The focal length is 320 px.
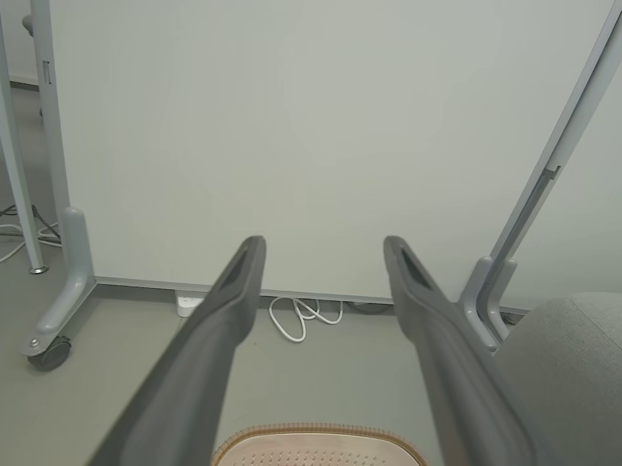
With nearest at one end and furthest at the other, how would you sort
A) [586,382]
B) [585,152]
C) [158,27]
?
[586,382]
[158,27]
[585,152]

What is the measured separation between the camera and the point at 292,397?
25.53 inches

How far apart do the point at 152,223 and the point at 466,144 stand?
68.6cm

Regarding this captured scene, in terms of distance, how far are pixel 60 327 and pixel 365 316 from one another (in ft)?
2.241

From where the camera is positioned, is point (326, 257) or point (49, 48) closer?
point (49, 48)

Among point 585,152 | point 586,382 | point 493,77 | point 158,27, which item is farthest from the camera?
point 585,152

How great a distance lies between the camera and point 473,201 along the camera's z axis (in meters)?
0.715

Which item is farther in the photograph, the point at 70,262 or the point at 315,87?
the point at 70,262

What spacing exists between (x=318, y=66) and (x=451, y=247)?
1.738 feet

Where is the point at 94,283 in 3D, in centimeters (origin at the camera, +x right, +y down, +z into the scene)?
(-48.9, 11.3, 74.3)

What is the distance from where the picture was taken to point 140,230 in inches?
27.21

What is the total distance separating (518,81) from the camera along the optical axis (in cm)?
58.5

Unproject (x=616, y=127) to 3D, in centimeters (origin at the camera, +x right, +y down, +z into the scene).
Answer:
(70.0, -24.1, 64.2)

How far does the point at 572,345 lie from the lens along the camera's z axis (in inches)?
18.31

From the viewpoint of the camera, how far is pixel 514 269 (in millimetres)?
831

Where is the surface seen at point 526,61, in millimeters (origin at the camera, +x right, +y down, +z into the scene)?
(422, -337, 567)

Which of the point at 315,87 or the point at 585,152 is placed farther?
the point at 585,152

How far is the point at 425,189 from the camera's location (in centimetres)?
69.0

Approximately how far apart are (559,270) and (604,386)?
1.796 feet

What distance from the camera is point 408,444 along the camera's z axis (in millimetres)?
438

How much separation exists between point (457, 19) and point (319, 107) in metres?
0.293

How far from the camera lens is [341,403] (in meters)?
0.651

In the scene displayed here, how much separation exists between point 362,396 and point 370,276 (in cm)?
27.4
